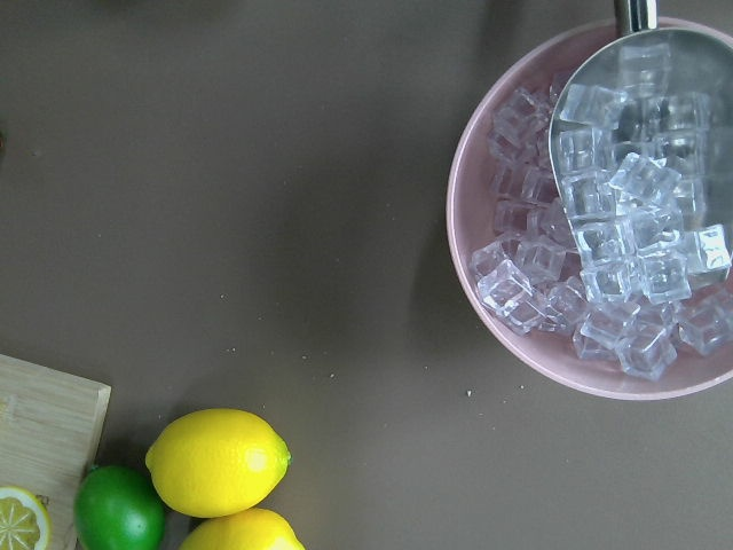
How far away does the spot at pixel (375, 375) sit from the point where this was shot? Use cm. It's 38.1 cm away.
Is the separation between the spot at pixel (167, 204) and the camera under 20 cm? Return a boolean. False
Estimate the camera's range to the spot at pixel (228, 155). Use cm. It's roughly 38.2 cm from the lens.
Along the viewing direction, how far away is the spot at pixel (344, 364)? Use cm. Depth: 38.2 cm.
